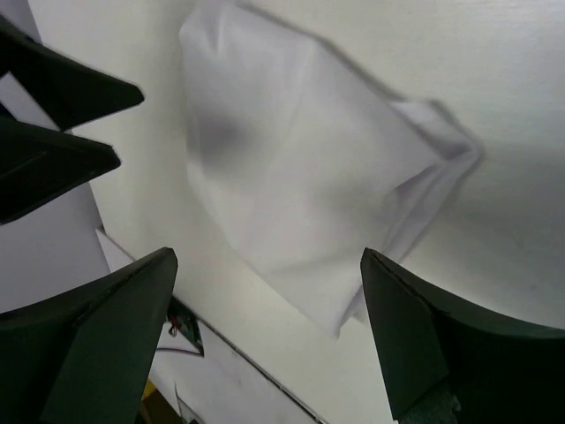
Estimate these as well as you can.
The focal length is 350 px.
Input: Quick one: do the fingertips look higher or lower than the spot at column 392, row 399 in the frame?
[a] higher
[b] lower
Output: [a] higher
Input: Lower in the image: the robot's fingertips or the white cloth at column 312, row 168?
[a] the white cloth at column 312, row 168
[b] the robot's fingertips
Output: [b] the robot's fingertips
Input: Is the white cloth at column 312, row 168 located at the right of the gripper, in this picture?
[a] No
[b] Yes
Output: [b] Yes
